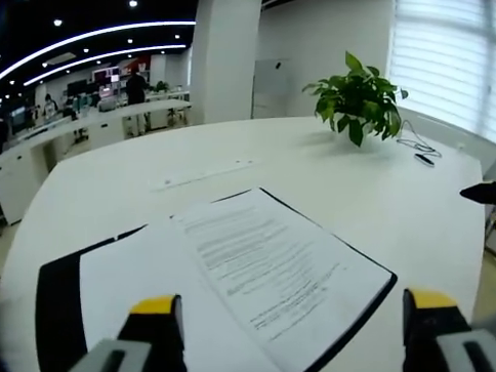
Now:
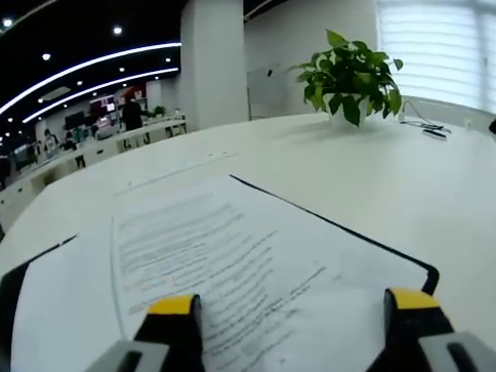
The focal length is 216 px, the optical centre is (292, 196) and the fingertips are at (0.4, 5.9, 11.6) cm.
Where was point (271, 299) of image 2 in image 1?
[302, 300]
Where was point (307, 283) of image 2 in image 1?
[326, 289]
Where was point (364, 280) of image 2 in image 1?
[360, 287]
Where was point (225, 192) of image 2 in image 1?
[264, 206]
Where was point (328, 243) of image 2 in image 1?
[340, 258]
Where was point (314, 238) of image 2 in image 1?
[331, 253]
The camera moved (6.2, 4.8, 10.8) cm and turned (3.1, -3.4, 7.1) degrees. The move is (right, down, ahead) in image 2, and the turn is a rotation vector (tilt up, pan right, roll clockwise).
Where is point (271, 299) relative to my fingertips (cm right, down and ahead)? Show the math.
In image 1: (302, 300)
Lens distortion: too large to triangulate
Depth by eye ≈ 11.7 cm
Right of the camera ≈ -1.2 cm
Down from the camera ≈ 6.1 cm
Offset = (right, down, depth) - fingertips = (-1.2, 6.1, 11.7) - (0.4, 5.9, 11.6) = (-1.6, 0.2, 0.1) cm
Between the fingers? yes
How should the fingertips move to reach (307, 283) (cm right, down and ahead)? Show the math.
In image 1: (326, 289)
Lens distortion: too large to triangulate
Depth by eye ≈ 12.7 cm
Right of the camera ≈ 1.0 cm
Down from the camera ≈ 5.5 cm
Offset = (right, down, depth) - fingertips = (1.0, 5.5, 12.7) - (0.4, 5.9, 11.6) = (0.6, -0.4, 1.1) cm
Between the fingers? maybe
